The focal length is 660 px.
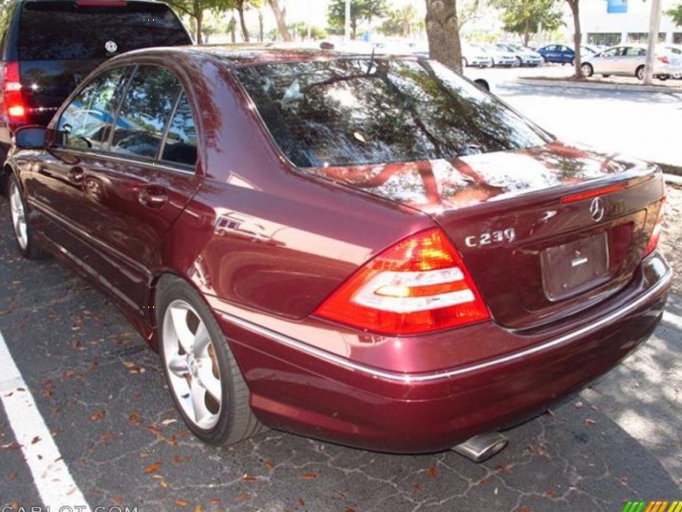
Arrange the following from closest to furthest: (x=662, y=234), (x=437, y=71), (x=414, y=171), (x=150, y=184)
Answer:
(x=414, y=171), (x=150, y=184), (x=437, y=71), (x=662, y=234)

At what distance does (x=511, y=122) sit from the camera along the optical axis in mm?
3321

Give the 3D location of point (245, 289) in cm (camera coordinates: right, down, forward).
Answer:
(-36, 13, 246)

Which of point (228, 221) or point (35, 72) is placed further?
point (35, 72)

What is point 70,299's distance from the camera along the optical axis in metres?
4.53

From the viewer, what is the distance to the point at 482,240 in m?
2.15

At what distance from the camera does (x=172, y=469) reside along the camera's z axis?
9.11ft

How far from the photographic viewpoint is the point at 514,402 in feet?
7.38

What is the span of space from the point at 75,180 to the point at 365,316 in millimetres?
2424

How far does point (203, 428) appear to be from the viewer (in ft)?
9.49

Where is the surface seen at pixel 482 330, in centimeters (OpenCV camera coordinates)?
(47, 25, 217)

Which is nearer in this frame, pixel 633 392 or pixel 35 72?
pixel 633 392

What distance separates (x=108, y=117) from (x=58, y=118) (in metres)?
0.89

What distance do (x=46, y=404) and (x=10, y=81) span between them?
400cm

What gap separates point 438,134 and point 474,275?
39.6 inches

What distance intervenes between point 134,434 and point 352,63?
2066 millimetres

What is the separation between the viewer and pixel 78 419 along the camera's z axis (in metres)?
3.12

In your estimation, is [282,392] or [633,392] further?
[633,392]

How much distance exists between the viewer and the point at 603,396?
3342 millimetres

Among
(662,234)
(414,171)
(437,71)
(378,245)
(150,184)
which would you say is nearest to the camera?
(378,245)

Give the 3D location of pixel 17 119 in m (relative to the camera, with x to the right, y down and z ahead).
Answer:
(-3.02, -1.28, 6.12)

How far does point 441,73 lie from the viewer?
362cm

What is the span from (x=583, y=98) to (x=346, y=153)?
1979cm
